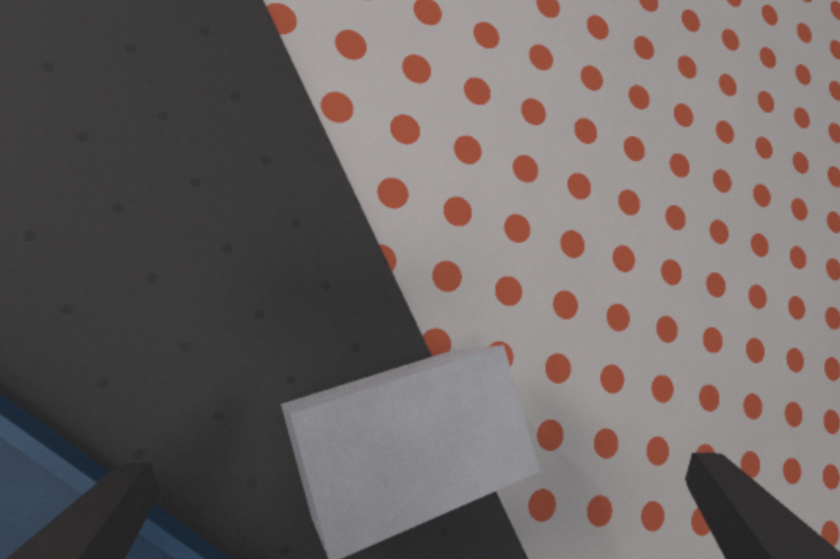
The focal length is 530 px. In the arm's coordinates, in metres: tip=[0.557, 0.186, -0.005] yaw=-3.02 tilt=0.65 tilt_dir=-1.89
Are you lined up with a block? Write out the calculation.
Block: pixel (408, 445)
Going straight down, the gripper lands at: (368, 437)
Gap right in the image ≈ 0.012 m
Gap up in the image ≈ -0.002 m
Image right, in the arm's axes = (cos(yaw), sin(yaw)) = (cos(-3.02), sin(-3.02)) = (-0.993, -0.121)
Image up, in the arm's axes = (-sin(yaw), cos(yaw)) = (0.121, -0.993)
Move = gap right · image right + gap up · image up = 0.012 · (-0.993, -0.121) + (-0.002) · (0.121, -0.993) = (-0.012, 0.001) m
Target = tip + move = (0.557, 0.186) + (-0.012, 0.001) = (0.545, 0.187) m
Length of the move = √((-0.012)² + 0.001²) = 0.012 m
Lined up (within 0.02 m)? 0.012 < 0.02, so yes
